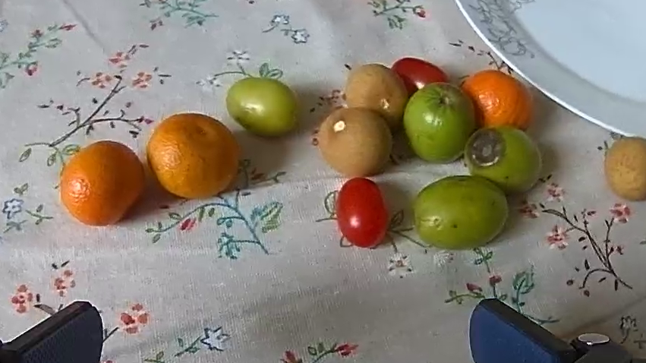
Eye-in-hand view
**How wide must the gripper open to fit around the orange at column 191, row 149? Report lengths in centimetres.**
Somewhere near 3.5 centimetres.

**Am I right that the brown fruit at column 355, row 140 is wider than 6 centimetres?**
No.

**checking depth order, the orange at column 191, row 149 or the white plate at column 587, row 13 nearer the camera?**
That's the orange.

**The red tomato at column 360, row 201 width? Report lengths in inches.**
Just about 0.7 inches.

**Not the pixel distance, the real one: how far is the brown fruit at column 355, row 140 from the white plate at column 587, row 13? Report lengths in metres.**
About 0.186 metres apart.

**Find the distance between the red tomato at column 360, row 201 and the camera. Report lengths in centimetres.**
About 20.4 centimetres from the camera.

